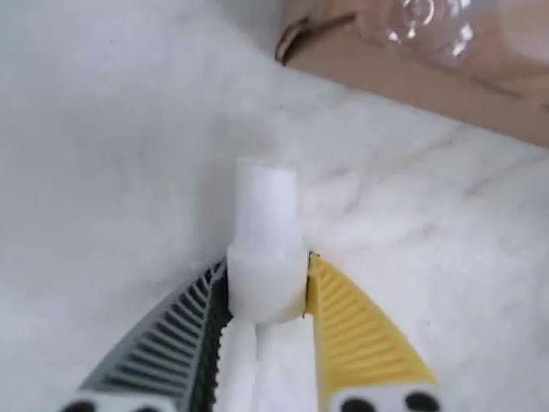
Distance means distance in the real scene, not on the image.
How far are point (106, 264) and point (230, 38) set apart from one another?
0.074 m

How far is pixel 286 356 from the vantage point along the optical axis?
0.129m

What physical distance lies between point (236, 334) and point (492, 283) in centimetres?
9.1

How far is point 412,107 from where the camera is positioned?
0.405 ft

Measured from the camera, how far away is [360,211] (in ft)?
0.415

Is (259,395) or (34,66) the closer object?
(34,66)

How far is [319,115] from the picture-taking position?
12.0cm

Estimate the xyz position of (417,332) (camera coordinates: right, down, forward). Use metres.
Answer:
(0.049, 0.044, 0.136)

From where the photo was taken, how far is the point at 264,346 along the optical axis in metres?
0.128

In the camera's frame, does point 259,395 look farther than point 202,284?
Yes

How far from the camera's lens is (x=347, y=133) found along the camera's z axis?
12.2cm

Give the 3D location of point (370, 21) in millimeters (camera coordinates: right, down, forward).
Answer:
(16, -30, 64)

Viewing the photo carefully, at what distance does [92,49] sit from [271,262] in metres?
0.075

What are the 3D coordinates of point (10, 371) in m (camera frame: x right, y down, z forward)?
(-0.077, 0.048, 0.115)

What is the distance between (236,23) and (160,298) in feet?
0.274

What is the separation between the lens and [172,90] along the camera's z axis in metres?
0.112

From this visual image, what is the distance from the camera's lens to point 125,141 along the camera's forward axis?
0.366 feet

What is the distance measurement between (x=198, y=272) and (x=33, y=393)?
6.0cm

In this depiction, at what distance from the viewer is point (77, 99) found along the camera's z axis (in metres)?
0.108
